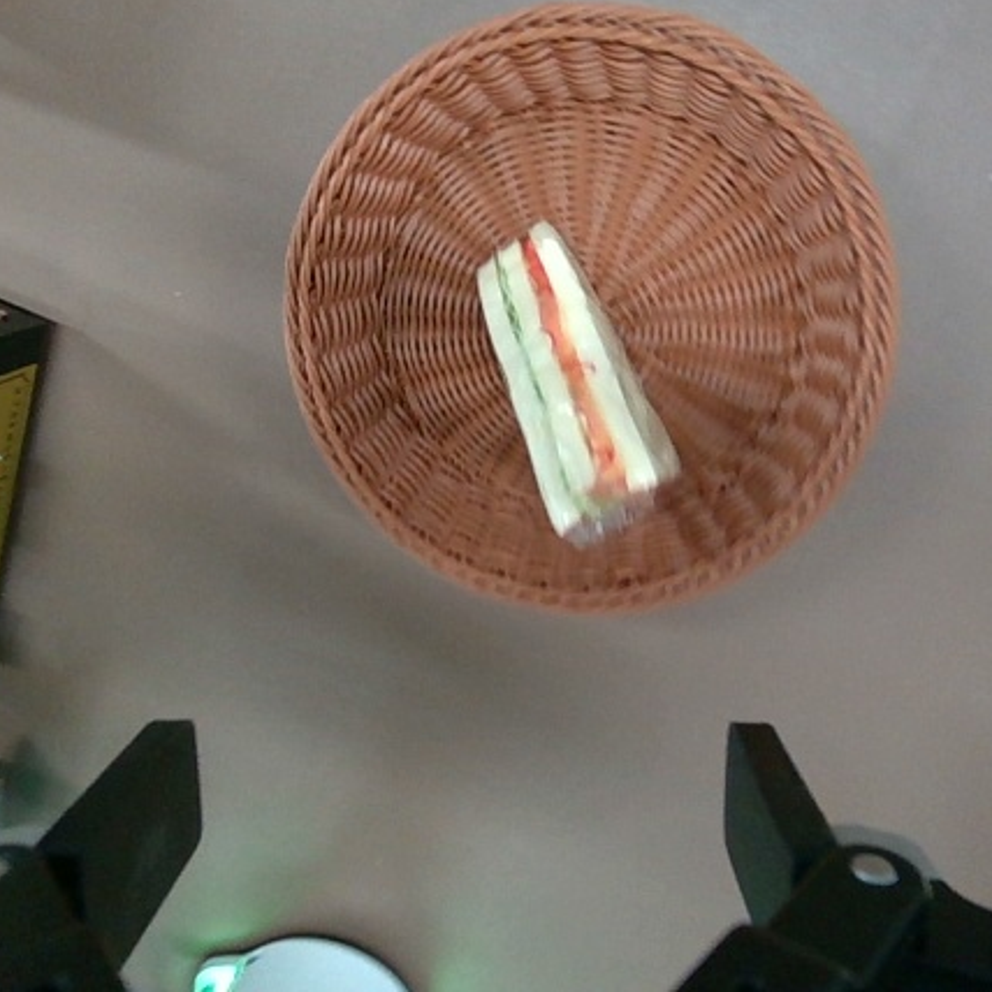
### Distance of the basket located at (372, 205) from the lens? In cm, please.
about 44.9 cm

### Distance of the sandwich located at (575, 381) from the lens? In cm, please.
about 40.1 cm

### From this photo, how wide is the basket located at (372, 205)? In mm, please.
about 291 mm

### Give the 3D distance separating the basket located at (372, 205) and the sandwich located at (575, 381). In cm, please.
about 14.4 cm

